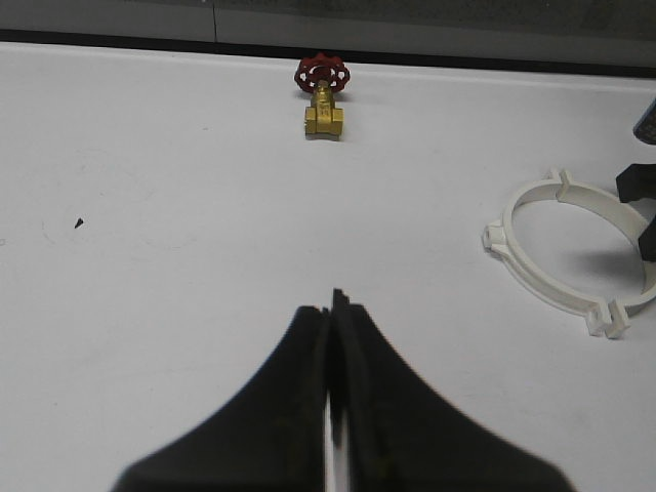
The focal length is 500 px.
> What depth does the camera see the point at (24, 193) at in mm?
392 mm
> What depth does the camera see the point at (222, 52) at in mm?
536 mm
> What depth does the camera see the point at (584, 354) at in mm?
352 mm
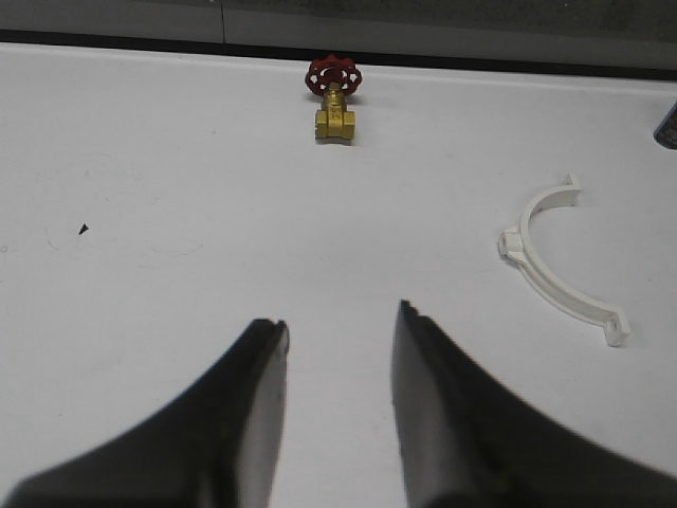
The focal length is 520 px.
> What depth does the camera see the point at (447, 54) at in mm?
552 mm
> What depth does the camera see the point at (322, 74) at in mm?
481 mm
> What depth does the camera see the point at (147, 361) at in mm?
324 mm
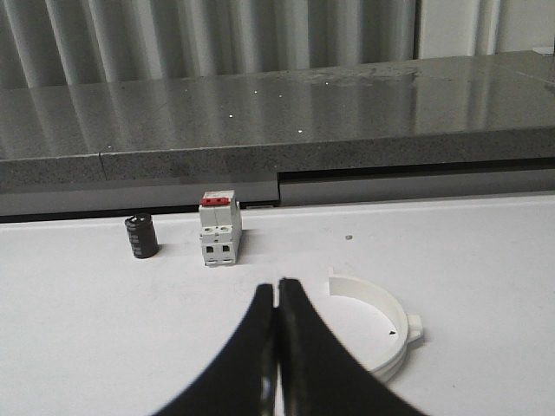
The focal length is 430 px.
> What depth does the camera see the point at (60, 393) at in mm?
337 mm
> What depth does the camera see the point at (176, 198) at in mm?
592 mm
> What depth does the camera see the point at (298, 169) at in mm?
557 mm
